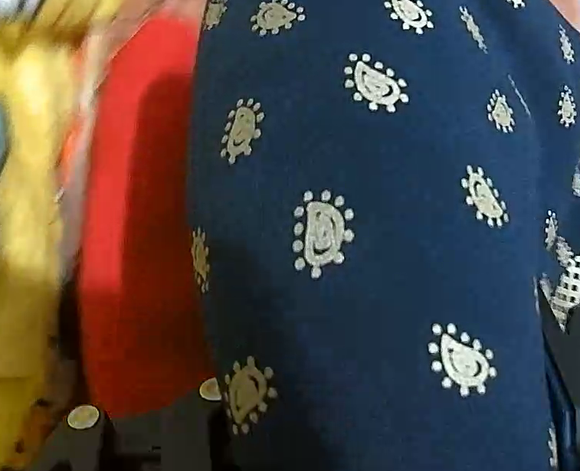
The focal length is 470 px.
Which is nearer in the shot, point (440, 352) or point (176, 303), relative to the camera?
point (440, 352)

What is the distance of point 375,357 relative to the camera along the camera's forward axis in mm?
66

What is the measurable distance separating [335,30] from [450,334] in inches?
2.36

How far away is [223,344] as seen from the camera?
0.081 metres

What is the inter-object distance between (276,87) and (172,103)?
11.0cm

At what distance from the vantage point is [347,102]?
0.079 m

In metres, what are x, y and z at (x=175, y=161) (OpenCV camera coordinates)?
(-0.045, -0.027, 0.177)

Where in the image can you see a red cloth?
(135, 223)

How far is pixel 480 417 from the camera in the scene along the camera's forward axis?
62 mm

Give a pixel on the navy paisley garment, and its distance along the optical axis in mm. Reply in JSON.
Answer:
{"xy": [371, 223], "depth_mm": 72}

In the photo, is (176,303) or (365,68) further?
(176,303)

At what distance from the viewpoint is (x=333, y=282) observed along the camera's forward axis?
2.79 inches

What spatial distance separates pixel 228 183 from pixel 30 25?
12.5 cm

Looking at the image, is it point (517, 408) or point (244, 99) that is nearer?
point (517, 408)

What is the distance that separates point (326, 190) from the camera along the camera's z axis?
0.076 meters

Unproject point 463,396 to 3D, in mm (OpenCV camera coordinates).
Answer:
(24, 24, 63)

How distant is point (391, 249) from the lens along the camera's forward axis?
0.231 feet

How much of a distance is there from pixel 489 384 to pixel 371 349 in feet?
0.063

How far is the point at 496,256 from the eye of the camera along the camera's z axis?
0.075 meters
